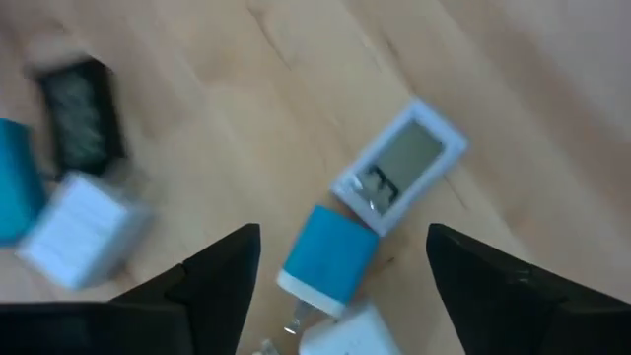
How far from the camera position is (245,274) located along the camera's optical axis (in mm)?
90

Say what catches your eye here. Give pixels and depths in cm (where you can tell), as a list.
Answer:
- blue block (329, 258): 13.4 cm
- white block (85, 232): 15.1 cm
- grey window (399, 169)

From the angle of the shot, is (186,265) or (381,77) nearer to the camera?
(186,265)

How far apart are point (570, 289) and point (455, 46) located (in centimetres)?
14.8

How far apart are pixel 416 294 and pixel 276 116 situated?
118 mm

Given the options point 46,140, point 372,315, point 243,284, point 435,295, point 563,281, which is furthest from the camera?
point 46,140

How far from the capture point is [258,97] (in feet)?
0.58

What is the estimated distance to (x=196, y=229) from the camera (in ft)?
0.56

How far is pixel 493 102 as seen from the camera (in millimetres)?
169

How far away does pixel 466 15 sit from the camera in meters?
0.18

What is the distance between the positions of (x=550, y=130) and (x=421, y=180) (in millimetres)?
77

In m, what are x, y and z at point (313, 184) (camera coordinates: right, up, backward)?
(-0.003, -0.002, -0.170)

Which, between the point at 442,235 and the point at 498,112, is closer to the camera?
the point at 442,235

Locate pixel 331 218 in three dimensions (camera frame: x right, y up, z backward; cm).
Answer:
(0.6, -1.6, -13.7)

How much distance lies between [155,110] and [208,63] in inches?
1.59

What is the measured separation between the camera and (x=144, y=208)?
0.527ft

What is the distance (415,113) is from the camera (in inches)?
6.19

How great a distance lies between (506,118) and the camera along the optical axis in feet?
0.55
